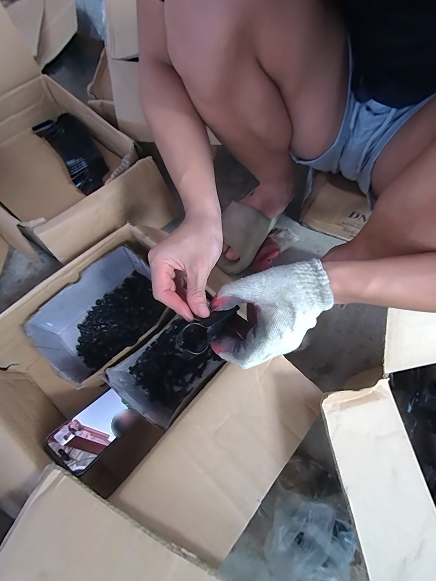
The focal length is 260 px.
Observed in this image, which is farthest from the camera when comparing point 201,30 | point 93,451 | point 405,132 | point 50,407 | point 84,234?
point 84,234

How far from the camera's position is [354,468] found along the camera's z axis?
28.6 centimetres

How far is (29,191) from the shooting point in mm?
694

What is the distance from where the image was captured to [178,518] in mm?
301

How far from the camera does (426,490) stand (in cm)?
31.6

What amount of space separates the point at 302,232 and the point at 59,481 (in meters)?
0.62

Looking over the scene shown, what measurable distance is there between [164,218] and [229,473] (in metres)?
0.48

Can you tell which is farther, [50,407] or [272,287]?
[50,407]

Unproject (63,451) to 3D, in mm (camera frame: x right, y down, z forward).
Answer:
(-208, 217, 352)

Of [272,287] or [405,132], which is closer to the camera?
[272,287]

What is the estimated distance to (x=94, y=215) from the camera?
489mm

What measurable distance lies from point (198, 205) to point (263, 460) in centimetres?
32.7

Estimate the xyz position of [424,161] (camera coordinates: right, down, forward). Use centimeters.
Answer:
(19.8, -12.4, 25.0)

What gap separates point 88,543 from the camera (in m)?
0.27

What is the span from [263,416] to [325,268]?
0.683ft

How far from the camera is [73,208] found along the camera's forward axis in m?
0.47

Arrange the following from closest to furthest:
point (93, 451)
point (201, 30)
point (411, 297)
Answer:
point (201, 30) → point (411, 297) → point (93, 451)

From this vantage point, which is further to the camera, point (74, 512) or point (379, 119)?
point (379, 119)

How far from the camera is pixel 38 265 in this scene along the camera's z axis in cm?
57.5

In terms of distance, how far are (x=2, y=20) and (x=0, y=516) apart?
3.020 ft

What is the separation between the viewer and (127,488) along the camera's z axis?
0.31 m

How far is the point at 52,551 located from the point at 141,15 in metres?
0.60

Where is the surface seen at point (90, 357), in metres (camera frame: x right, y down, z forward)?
(-0.231, 0.121, 0.473)
